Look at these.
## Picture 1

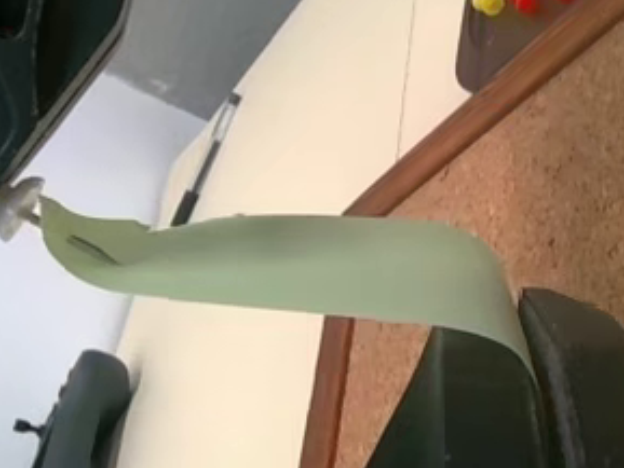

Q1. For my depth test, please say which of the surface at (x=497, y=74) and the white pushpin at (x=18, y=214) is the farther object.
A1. The surface at (x=497, y=74).

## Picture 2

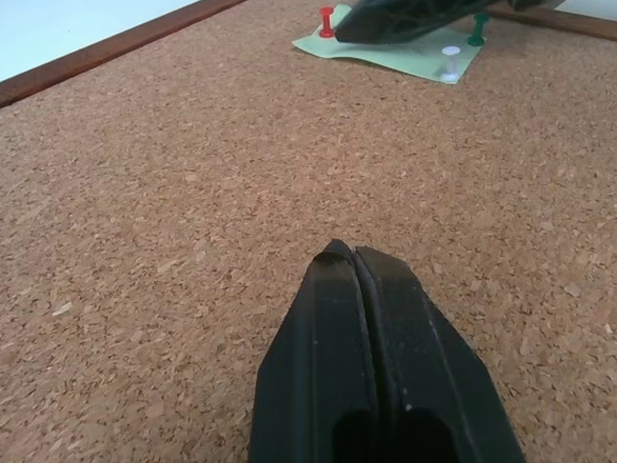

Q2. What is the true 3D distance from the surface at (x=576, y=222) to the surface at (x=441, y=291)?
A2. 5 cm.

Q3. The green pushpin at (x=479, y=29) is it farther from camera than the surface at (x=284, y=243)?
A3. Yep.

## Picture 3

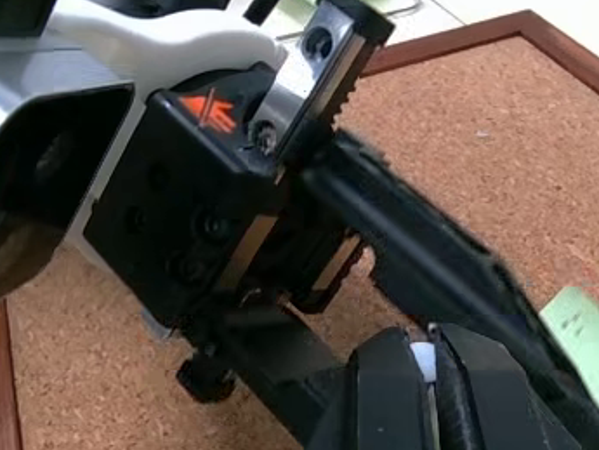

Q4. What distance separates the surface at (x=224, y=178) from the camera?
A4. 12 cm.

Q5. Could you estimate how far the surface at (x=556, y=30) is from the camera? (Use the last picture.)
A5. 35 cm.

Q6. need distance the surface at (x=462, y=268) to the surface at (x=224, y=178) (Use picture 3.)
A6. 5 cm.

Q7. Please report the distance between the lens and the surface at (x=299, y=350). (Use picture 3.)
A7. 14 cm.

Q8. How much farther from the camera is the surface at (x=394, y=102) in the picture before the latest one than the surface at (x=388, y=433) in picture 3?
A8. 11 cm.

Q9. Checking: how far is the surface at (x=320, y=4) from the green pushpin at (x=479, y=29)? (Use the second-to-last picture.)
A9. 9 cm.

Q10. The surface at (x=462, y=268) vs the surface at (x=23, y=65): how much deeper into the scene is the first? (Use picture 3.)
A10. 4 cm.

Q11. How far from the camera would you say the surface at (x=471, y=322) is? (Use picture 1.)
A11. 8 cm.

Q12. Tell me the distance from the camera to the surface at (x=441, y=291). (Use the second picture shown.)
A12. 11 cm.

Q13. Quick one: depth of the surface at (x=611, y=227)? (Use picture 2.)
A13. 13 cm.

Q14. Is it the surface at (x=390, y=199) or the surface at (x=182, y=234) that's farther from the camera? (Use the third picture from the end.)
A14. The surface at (x=390, y=199).

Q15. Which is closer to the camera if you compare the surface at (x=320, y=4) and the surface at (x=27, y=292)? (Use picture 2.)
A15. The surface at (x=27, y=292).

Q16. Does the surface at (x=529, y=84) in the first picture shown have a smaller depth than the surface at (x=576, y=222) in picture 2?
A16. Nope.

